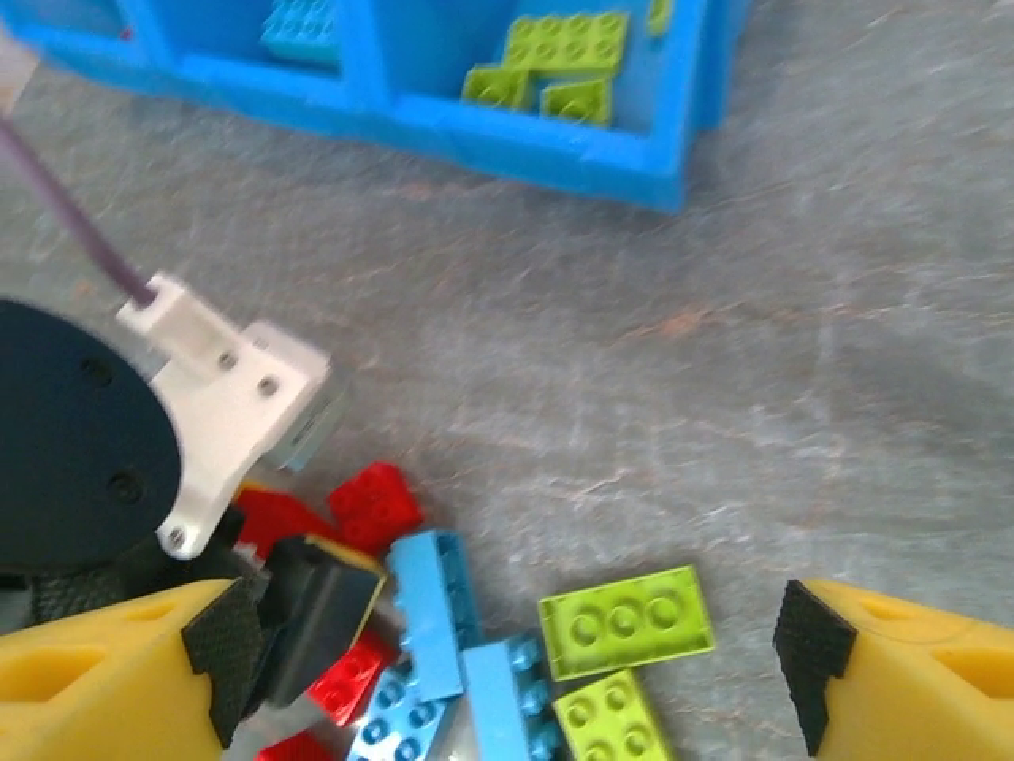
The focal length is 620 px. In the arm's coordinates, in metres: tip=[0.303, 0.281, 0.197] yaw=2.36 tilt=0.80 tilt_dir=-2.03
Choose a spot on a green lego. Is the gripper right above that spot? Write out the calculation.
Green lego: pixel (645, 619)
Going straight down, the gripper lands at: (648, 579)
Offset right in the image ≈ -0.001 m
Offset up in the image ≈ -0.014 m
Image right, in the arm's axes = (cos(yaw), sin(yaw)) = (cos(2.36), sin(2.36)) = (-0.710, 0.704)
Image up, in the arm's axes = (-sin(yaw), cos(yaw)) = (-0.704, -0.710)
Move = offset right × image right + offset up × image up = -0.001 × (-0.710, 0.704) + (-0.014) × (-0.704, -0.710) = (0.011, 0.009) m
New position = tip + move = (0.303, 0.281) + (0.011, 0.009) = (0.314, 0.290) m
Length of the move = √(0.011² + 0.009²) = 0.014 m
Lined up (within 0.02 m)? 0.014 < 0.02, so yes
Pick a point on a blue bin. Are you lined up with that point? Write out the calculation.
Blue bin: pixel (392, 94)
Going straight down, the gripper lands at: (648, 579)
Offset right in the image ≈ -0.098 m
Offset up in the image ≈ 0.218 m
Image right, in the arm's axes = (cos(yaw), sin(yaw)) = (cos(2.36), sin(2.36)) = (-0.710, 0.704)
Image up, in the arm's axes = (-sin(yaw), cos(yaw)) = (-0.704, -0.710)
Move = offset right × image right + offset up × image up = -0.098 × (-0.710, 0.704) + 0.218 × (-0.704, -0.710) = (-0.084, -0.224) m
New position = tip + move = (0.303, 0.281) + (-0.084, -0.224) = (0.219, 0.057) m
Length of the move = √((-0.084)² + (-0.224)²) = 0.239 m
Lined up (within 0.02 m)? 0.239 ≥ 0.02, so no
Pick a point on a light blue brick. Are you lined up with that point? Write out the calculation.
Light blue brick: pixel (509, 685)
Going straight down, the gripper lands at: (648, 579)
Offset right in the image ≈ -0.051 m
Offset up in the image ≈ -0.038 m
Image right, in the arm's axes = (cos(yaw), sin(yaw)) = (cos(2.36), sin(2.36)) = (-0.710, 0.704)
Image up, in the arm's axes = (-sin(yaw), cos(yaw)) = (-0.704, -0.710)
Move = offset right × image right + offset up × image up = -0.051 × (-0.710, 0.704) + (-0.038) × (-0.704, -0.710) = (0.063, -0.009) m
New position = tip + move = (0.303, 0.281) + (0.063, -0.009) = (0.366, 0.272) m
Length of the move = √(0.063² + (-0.009)²) = 0.064 m
Lined up (within 0.02 m)? 0.064 ≥ 0.02, so no
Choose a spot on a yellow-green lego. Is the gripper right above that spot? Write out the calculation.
Yellow-green lego: pixel (582, 43)
Going straight down, the gripper lands at: (648, 579)
Offset right in the image ≈ -0.015 m
Offset up in the image ≈ 0.266 m
Image right, in the arm's axes = (cos(yaw), sin(yaw)) = (cos(2.36), sin(2.36)) = (-0.710, 0.704)
Image up, in the arm's axes = (-sin(yaw), cos(yaw)) = (-0.704, -0.710)
Move = offset right × image right + offset up × image up = -0.015 × (-0.710, 0.704) + 0.266 × (-0.704, -0.710) = (-0.177, -0.199) m
New position = tip + move = (0.303, 0.281) + (-0.177, -0.199) = (0.126, 0.082) m
Length of the move = √((-0.177)² + (-0.199)²) = 0.266 m
Lined up (within 0.02 m)? 0.266 ≥ 0.02, so no
